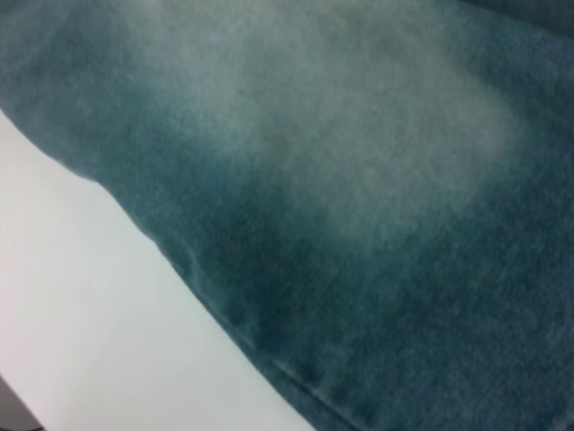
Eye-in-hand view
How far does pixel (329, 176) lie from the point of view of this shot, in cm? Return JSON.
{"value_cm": 23.6}
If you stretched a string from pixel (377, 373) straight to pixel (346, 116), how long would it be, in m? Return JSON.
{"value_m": 0.087}
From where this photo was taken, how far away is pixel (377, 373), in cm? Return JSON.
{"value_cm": 21.3}
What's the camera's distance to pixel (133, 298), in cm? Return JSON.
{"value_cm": 28.2}
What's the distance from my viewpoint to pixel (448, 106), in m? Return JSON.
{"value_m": 0.219}
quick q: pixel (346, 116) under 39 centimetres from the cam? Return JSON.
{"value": true}
